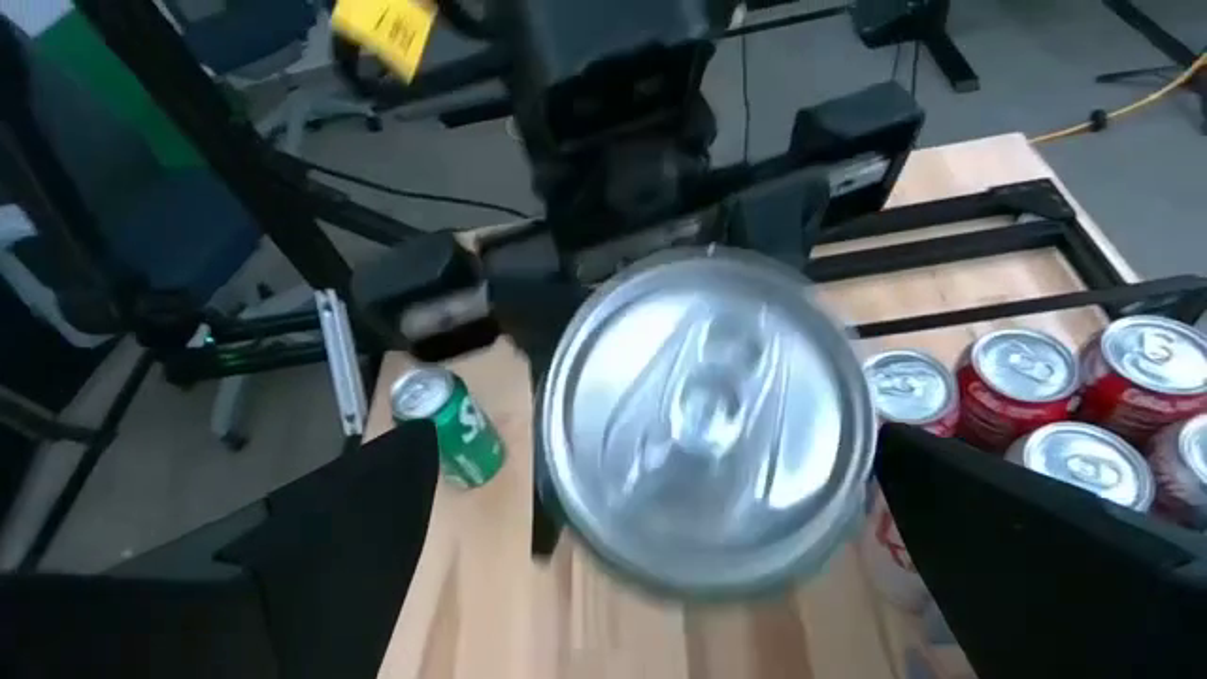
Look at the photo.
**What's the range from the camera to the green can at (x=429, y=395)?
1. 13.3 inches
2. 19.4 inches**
2

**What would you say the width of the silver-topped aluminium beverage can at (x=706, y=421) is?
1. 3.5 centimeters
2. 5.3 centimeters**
2

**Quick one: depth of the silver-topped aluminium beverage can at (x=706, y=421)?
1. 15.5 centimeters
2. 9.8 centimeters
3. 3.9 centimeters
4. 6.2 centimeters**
2

